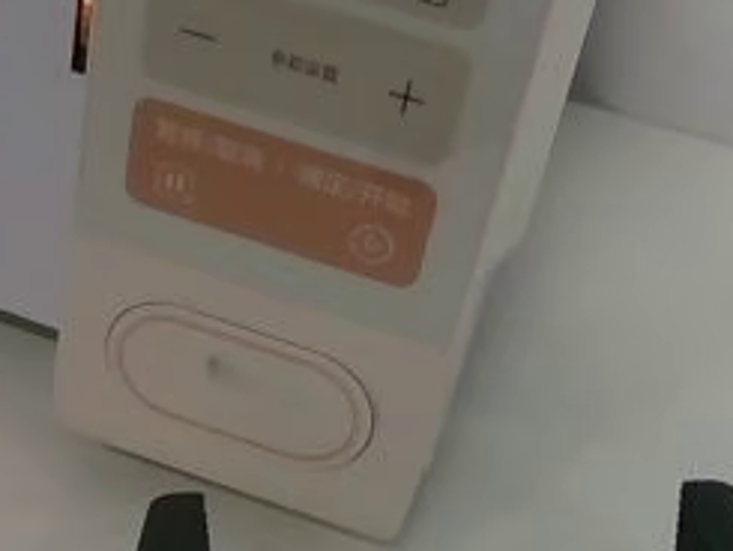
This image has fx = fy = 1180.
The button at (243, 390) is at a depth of 9.5 in.
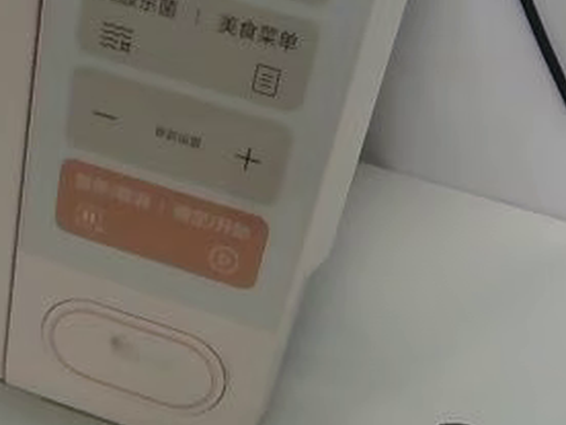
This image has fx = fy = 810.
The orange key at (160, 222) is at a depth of 8.6 in.
